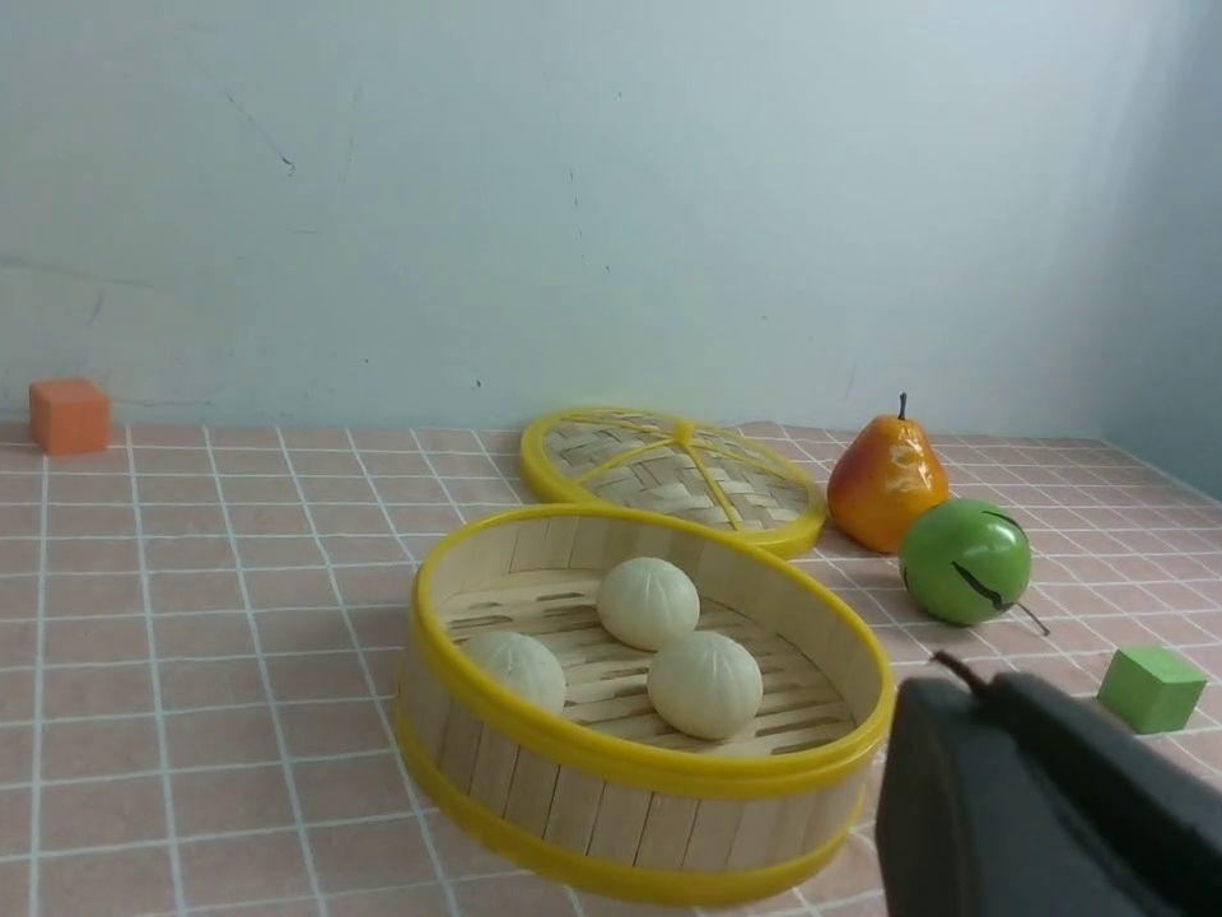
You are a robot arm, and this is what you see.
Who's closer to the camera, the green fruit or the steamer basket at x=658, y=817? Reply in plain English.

The steamer basket is nearer.

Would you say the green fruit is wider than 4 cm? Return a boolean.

True

